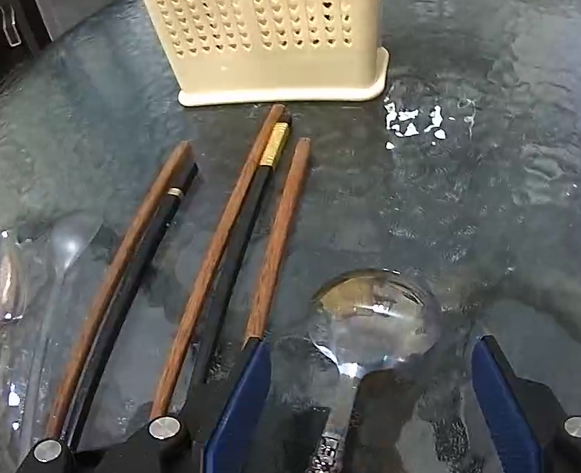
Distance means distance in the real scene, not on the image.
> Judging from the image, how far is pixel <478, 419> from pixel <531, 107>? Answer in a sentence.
From pixel <478, 419> to pixel <531, 107> it is 7.1 inches.
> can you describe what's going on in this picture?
several brown and black chopsticks lie on a dark, shiny surface, with metal spoons on either side of them. a cream-coloured container with small holes stands at the back. dark gripper parts with bits of blue reach in from the bottom edge.
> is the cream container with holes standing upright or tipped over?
standing upright
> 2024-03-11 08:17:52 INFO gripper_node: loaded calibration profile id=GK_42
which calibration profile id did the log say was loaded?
GK_42
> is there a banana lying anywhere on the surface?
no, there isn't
